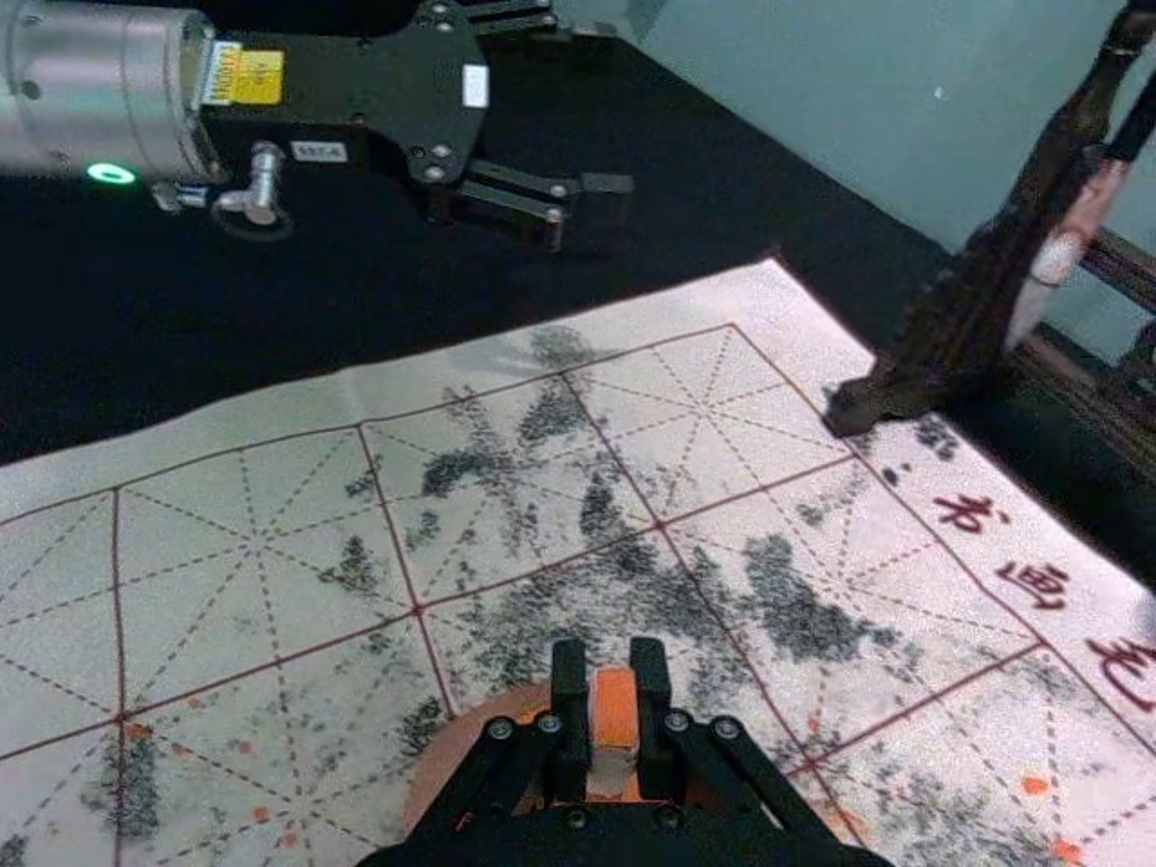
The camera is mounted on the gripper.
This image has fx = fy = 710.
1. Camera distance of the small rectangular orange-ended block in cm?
15cm
